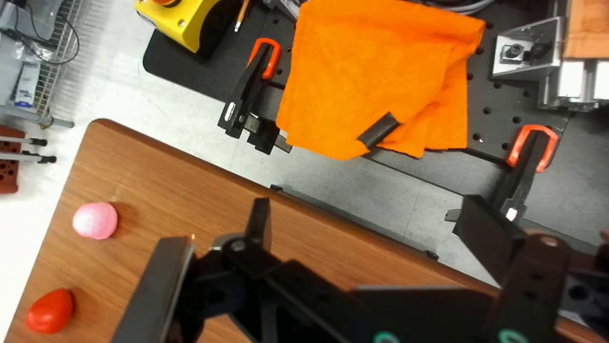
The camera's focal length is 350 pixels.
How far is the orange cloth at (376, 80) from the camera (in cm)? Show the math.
Physical span: about 16.7 cm
Endpoints: (291, 67), (467, 95)
Span in the image = sqrt((467 - 291)^2 + (95 - 67)^2) = 178 px
Distance = focal length * physical span / span in the image = 350 * 16.7 / 178 = 32.8 cm
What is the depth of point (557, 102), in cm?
28.6
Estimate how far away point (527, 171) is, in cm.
28.1
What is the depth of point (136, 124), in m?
1.347
